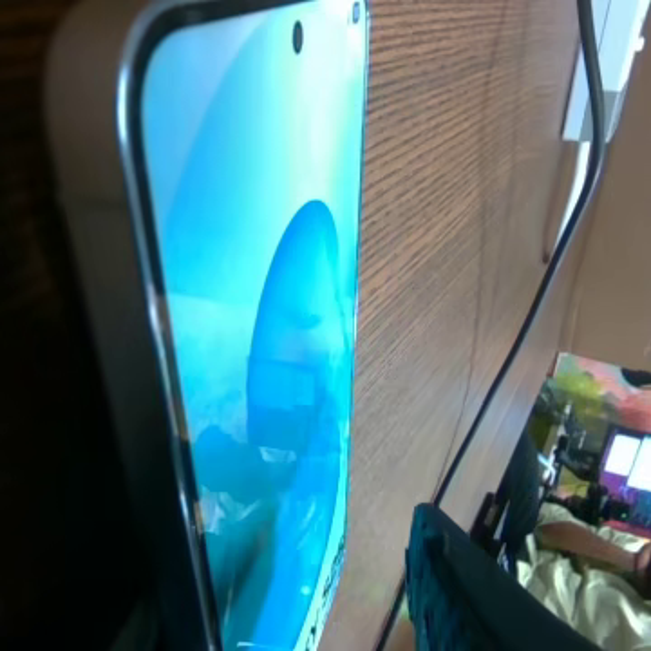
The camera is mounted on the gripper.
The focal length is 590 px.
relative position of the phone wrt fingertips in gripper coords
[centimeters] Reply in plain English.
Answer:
Approximately 0.8 centimetres left, 5.0 centimetres up and 1.1 centimetres back.
